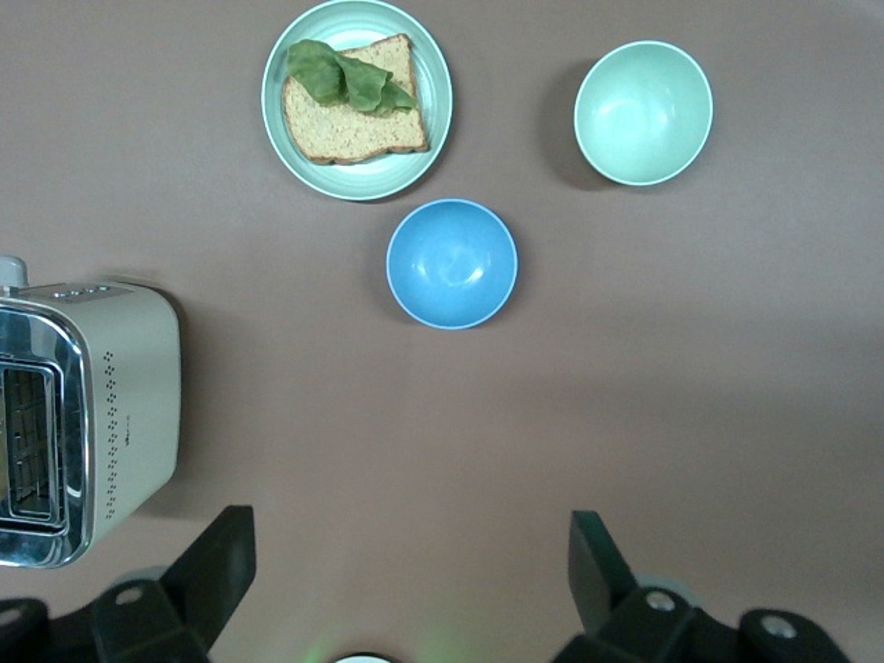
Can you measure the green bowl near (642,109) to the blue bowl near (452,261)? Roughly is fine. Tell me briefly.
The estimated distance from the blue bowl near (452,261) to the green bowl near (642,109) is 26cm.
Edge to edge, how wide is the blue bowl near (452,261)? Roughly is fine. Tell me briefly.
The estimated width of the blue bowl near (452,261) is 14cm.
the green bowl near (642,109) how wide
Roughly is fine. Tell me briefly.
The breadth of the green bowl near (642,109) is about 13cm.
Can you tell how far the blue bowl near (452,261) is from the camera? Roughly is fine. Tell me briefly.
In this image, the depth of the blue bowl near (452,261) is roughly 60cm.
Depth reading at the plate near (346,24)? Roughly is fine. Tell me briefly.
The plate near (346,24) is at a depth of 55cm.
